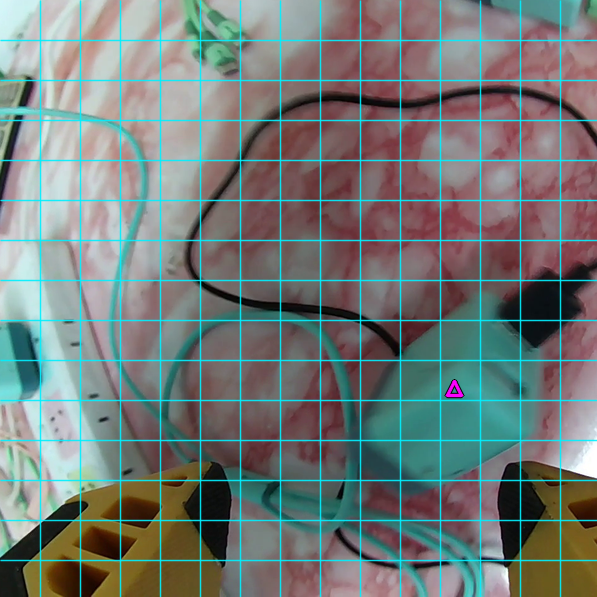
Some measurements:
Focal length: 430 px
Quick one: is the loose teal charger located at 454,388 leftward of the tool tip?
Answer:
no
